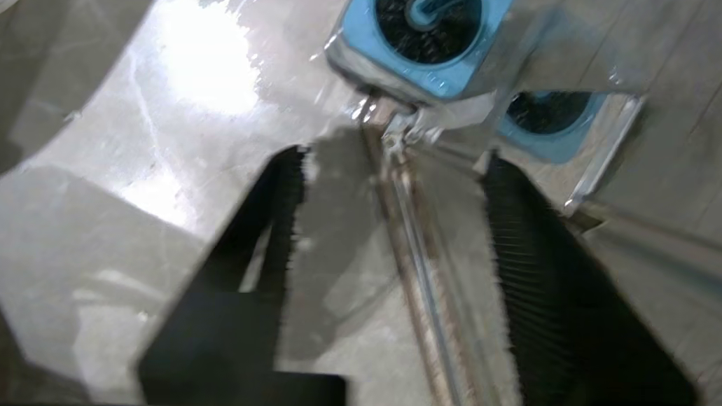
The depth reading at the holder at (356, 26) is 11.8in.
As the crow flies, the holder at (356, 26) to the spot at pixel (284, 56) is 7.0in.
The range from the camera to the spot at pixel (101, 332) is 18.6in.
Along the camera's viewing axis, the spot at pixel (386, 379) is 22.7in out.
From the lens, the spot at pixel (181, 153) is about 18.2in away.
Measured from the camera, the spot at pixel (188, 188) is 18.6in away.
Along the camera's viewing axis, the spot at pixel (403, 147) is 17.3in out.
